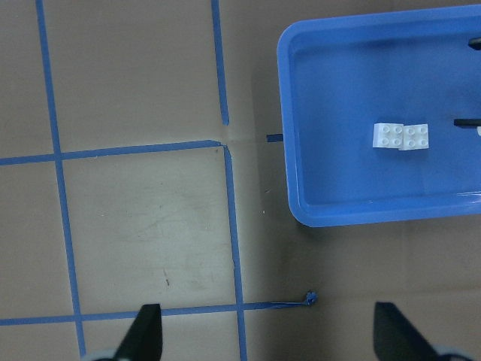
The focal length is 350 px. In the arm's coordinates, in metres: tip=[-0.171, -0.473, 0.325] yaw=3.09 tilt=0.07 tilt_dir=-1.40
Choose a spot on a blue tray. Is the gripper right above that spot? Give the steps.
Blue tray: pixel (355, 73)
Spot straight below the gripper: (256, 210)
Gap right in the image ≈ 0.138 m
Gap up in the image ≈ 0.186 m
Image right, in the arm's axes = (cos(yaw), sin(yaw)) = (cos(3.09), sin(3.09)) = (-0.999, 0.052)
Image up, in the arm's axes = (-sin(yaw), cos(yaw)) = (-0.052, -0.999)
Move = gap right * image right + gap up * image up = 0.138 * (-0.999, 0.052) + 0.186 * (-0.052, -0.999) = (-0.148, -0.179) m
New position = tip + move = (-0.171, -0.473) + (-0.148, -0.179) = (-0.319, -0.652) m
Distance to move = sqrt((-0.148)^2 + (-0.179)^2) = 0.232 m
Lined up (within 0.02 m)? 0.232 >= 0.02, so no
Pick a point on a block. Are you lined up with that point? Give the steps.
Block: pixel (388, 133)
Spot straight below the gripper: (256, 210)
Gap right in the image ≈ 0.175 m
Gap up in the image ≈ 0.102 m
Image right, in the arm's axes = (cos(yaw), sin(yaw)) = (cos(3.09), sin(3.09)) = (-0.999, 0.052)
Image up, in the arm's axes = (-sin(yaw), cos(yaw)) = (-0.052, -0.999)
Move = gap right * image right + gap up * image up = 0.175 * (-0.999, 0.052) + 0.102 * (-0.052, -0.999) = (-0.180, -0.093) m
New position = tip + move = (-0.171, -0.473) + (-0.180, -0.093) = (-0.351, -0.566) m
Distance to move = sqrt((-0.180)^2 + (-0.093)^2) = 0.203 m
Lined up (within 0.02 m)? 0.203 >= 0.02, so no
